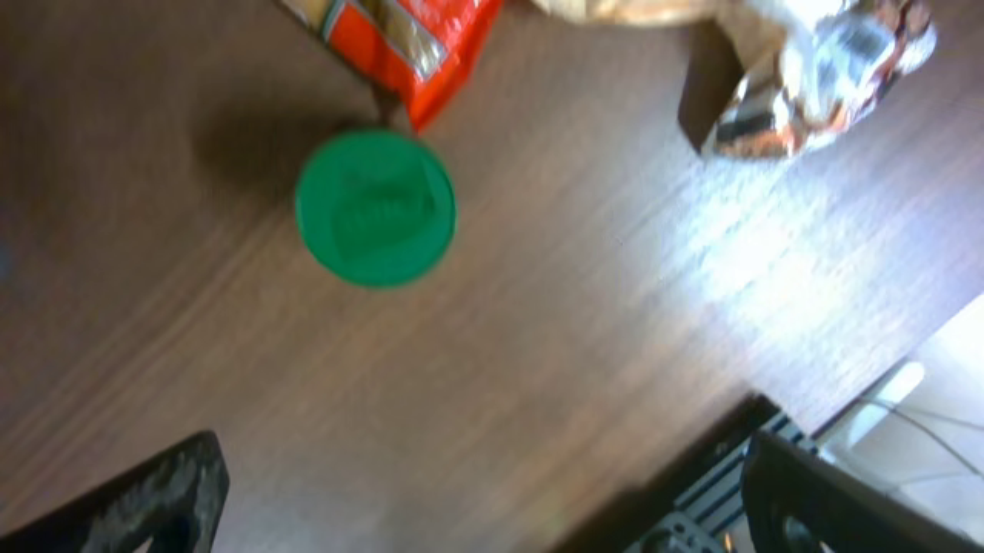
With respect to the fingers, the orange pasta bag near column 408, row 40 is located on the left.
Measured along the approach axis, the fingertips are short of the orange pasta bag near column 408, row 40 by 0.184 metres.
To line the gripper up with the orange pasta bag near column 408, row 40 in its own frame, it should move 0.038 metres left and 0.075 metres up.
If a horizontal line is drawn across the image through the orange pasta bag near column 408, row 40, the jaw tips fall below it.
